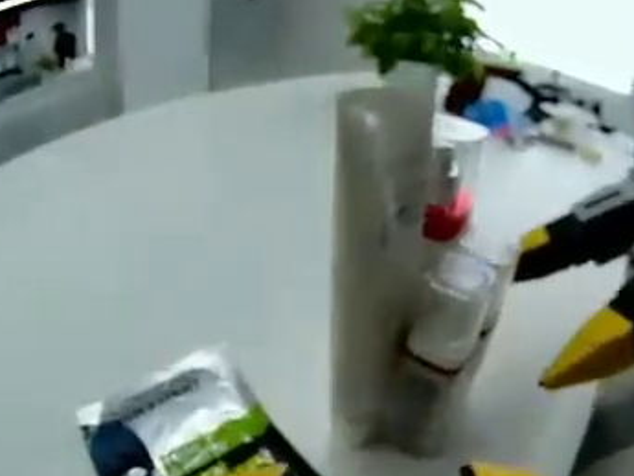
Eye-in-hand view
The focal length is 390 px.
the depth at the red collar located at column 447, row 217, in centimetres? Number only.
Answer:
16.5
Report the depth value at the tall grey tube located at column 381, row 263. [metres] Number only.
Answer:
0.131
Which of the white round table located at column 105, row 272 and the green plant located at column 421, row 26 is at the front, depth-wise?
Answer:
white round table
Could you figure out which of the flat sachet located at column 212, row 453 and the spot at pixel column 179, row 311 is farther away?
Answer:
spot at pixel column 179, row 311
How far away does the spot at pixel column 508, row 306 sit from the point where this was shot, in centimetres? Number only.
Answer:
30.6
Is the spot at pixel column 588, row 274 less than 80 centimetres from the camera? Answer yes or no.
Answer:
yes
